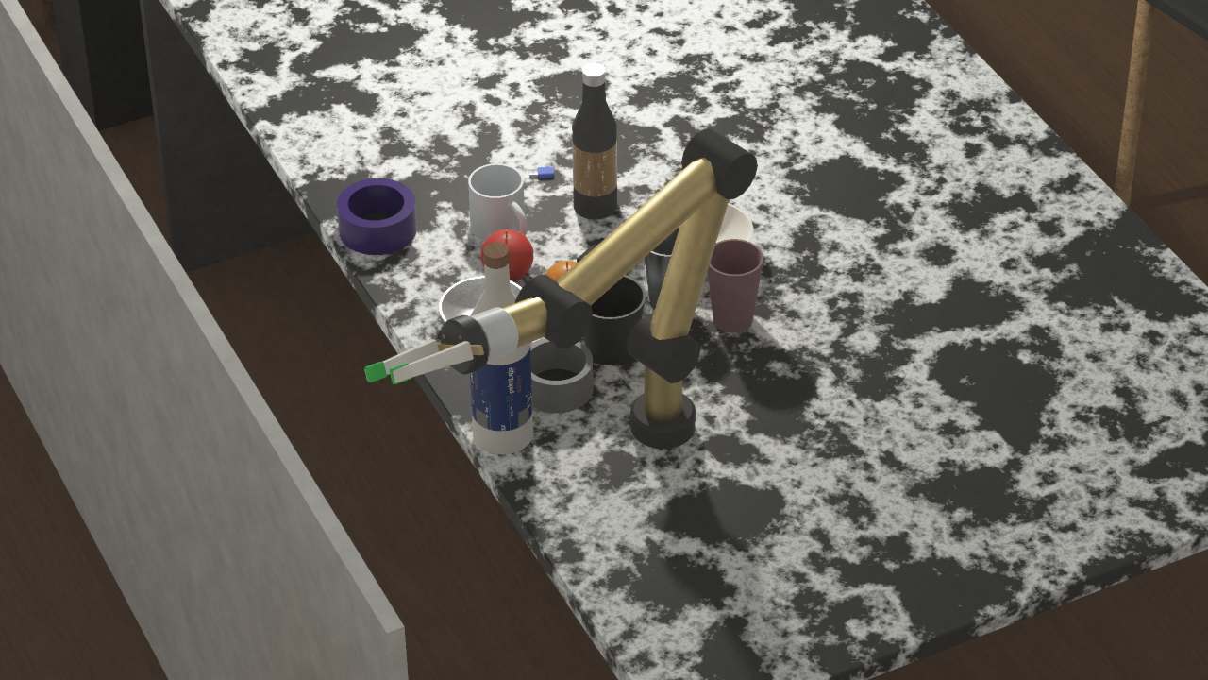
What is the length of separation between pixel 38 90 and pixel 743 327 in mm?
959

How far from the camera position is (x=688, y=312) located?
3.898 m

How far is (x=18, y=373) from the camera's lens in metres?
4.910

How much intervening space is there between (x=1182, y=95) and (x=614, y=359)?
70.61 inches

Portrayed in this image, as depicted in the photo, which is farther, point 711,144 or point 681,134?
point 681,134

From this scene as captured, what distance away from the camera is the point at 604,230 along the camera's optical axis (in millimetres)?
4327

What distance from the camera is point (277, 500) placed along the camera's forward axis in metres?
3.564

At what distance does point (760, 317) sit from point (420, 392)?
93.8cm

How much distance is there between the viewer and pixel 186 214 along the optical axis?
5130 millimetres

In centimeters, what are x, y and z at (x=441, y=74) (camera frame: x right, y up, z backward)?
(-23.4, 38.2, -459.6)

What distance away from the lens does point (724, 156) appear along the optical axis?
12.453 feet

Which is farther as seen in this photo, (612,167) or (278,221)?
(278,221)

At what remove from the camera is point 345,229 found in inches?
168.76

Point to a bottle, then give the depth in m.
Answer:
(595,149), 4.266 m

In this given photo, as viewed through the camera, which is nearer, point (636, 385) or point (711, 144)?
point (711, 144)

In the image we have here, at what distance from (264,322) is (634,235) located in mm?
1490

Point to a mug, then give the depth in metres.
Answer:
[496, 200], 4.263 metres

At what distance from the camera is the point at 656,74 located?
459.2cm

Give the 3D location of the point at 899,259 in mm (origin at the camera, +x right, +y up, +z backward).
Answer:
(396, 108, -4278)
